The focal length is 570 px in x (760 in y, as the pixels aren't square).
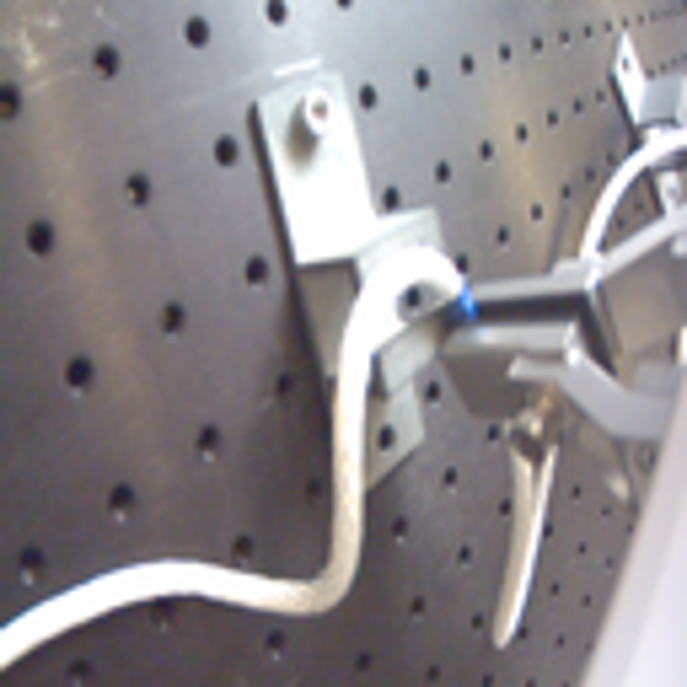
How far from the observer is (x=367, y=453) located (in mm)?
163

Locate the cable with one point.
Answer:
(346, 458)

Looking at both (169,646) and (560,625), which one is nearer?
(169,646)

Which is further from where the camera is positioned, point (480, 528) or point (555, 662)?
point (555, 662)

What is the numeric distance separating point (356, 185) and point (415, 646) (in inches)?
4.61

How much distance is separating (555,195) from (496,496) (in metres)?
0.098

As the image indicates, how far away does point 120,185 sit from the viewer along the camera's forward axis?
122 millimetres

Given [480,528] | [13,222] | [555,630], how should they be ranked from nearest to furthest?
1. [13,222]
2. [480,528]
3. [555,630]

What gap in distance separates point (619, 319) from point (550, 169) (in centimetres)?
12.6

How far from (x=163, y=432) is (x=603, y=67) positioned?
24.6 cm

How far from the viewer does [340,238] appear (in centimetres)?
15.4

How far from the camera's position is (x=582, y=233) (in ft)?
0.786

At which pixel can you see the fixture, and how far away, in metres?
[330, 169], 0.153 metres

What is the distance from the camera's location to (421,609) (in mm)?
186

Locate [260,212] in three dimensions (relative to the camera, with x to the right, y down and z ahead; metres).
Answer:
(-0.023, -0.027, 0.144)

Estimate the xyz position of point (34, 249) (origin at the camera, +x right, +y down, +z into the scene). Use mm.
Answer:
(-73, -17, 117)

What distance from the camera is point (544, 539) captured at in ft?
0.752

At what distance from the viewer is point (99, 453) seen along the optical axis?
0.120 meters

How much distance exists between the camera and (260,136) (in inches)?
5.57
